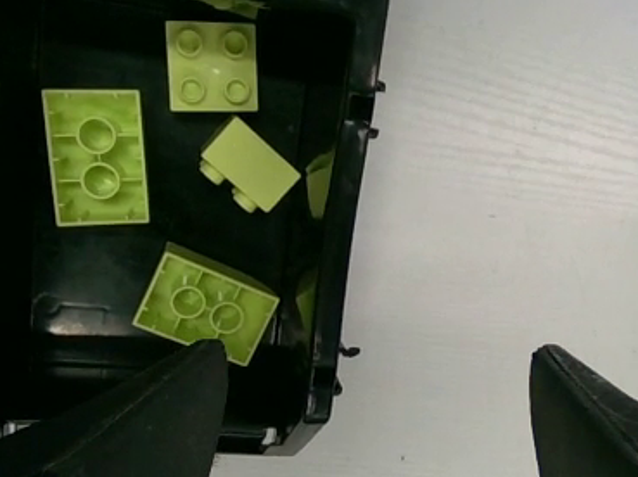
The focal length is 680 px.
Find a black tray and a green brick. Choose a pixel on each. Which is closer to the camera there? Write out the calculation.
Black tray: at (33, 296), depth ≈ 26.2 cm
Green brick: at (95, 127), depth ≈ 23.6 cm
Depths: 23.6 < 26.2
Answer: green brick
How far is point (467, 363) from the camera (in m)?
0.326
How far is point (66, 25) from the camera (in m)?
0.241
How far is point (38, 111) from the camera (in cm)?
24.7
